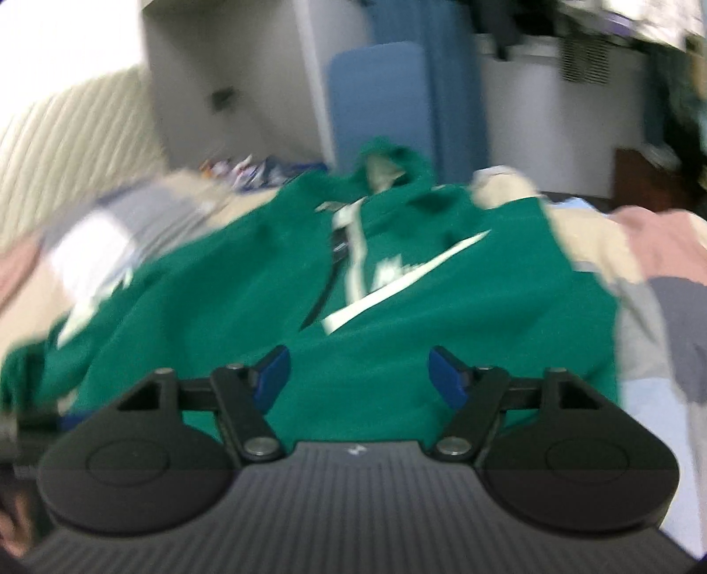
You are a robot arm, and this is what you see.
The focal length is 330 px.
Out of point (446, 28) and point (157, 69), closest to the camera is point (157, 69).
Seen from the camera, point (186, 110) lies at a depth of 41.2 inches.
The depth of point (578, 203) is 19.7 inches.
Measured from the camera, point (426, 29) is 57.0 inches away.
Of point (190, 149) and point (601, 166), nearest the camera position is point (190, 149).
